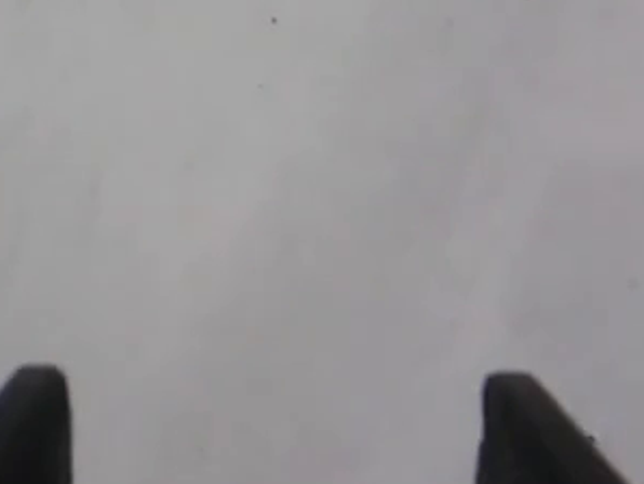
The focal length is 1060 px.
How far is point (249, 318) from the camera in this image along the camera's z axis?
0.709ft

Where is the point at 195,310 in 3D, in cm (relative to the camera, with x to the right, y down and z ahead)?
(-2.6, 1.4, 22.3)

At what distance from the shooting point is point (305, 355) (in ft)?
0.68

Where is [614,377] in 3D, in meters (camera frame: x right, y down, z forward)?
(0.046, 0.021, 0.178)

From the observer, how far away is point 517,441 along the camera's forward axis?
0.361 ft

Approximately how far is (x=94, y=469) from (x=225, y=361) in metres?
0.04

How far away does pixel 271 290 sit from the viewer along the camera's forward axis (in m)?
0.21

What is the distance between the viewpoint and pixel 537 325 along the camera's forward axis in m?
0.19

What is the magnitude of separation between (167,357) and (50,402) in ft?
0.36

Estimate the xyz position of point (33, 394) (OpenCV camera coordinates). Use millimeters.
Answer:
(-29, 15, 113)

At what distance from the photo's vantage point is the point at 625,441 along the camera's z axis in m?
0.17

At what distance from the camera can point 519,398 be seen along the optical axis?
0.12 metres

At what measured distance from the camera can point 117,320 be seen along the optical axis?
23.1 centimetres

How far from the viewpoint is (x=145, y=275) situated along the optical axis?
0.758 feet
